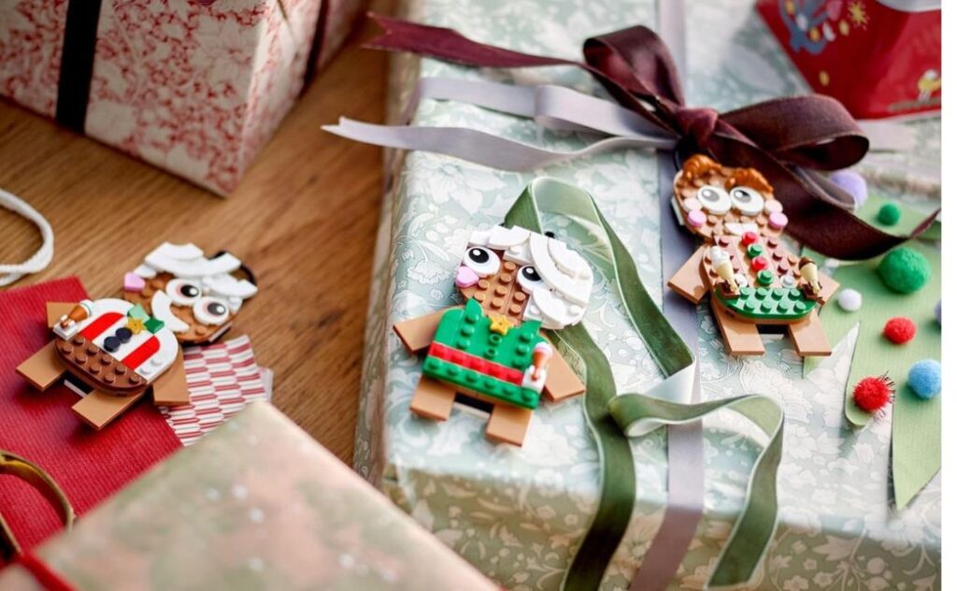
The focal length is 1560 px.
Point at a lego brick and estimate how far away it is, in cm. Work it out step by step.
Position in the image: (104, 407)
Endpoints: (77, 414), (142, 396)
Size in the image = √((142 - 77)² + (414 - 396)²) = 67 px
Physical size ≈ 2.7 cm
Depth = focal length × physical size / size in the image = 1560 × 2.7 / 67 = 62.9 cm
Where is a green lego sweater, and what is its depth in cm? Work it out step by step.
Position in the image: (483, 355)
Endpoints: (435, 336), (540, 394)
Size in the image = √((540 - 435)² + (394 - 336)²) = 120 px
Physical size ≈ 4.6 cm
Depth = focal length × physical size / size in the image = 1560 × 4.6 / 120 = 59.8 cm
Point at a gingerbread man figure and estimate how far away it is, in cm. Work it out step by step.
Position in the image: (502, 331)
Endpoints: (442, 420), (549, 237)
Size in the image = √((549 - 442)² + (420 - 237)²) = 212 px
Physical size ≈ 8.3 cm
Depth = focal length × physical size / size in the image = 1560 × 8.3 / 212 = 61.1 cm
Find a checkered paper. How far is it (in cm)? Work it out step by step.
Position in the image: (217, 387)
Endpoints: (174, 432), (251, 346)
Size in the image = √((251 - 174)² + (432 - 346)²) = 115 px
Physical size ≈ 5.0 cm
Depth = focal length × physical size / size in the image = 1560 × 5.0 / 115 = 67.8 cm
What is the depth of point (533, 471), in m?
0.595
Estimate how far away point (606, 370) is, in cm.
62.7
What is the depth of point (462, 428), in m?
0.601
